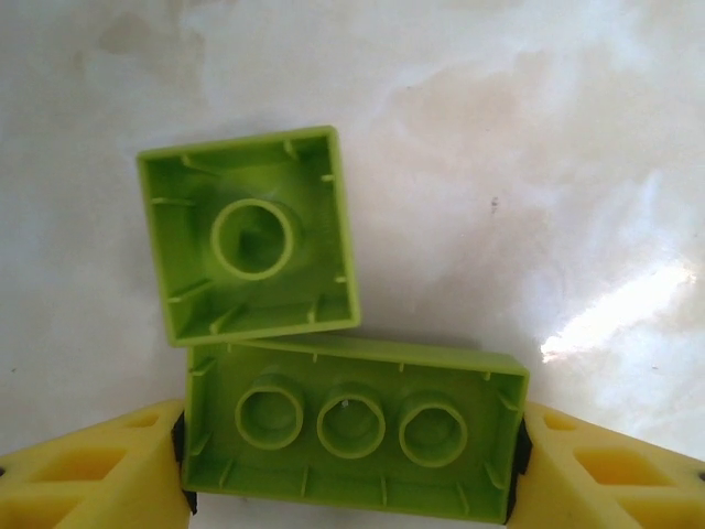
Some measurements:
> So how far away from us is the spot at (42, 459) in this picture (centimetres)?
7 centimetres
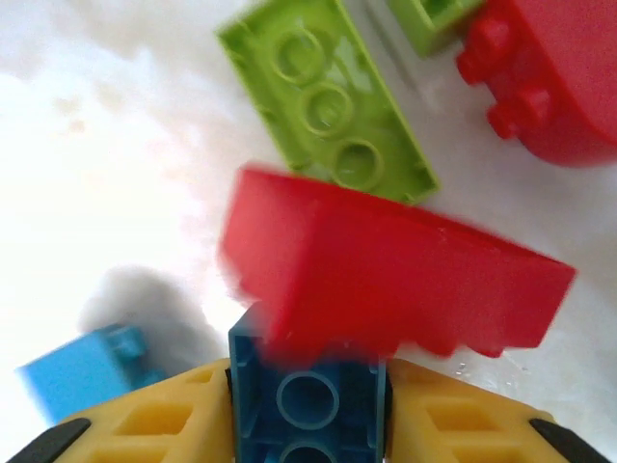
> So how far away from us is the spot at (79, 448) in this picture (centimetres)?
6 centimetres
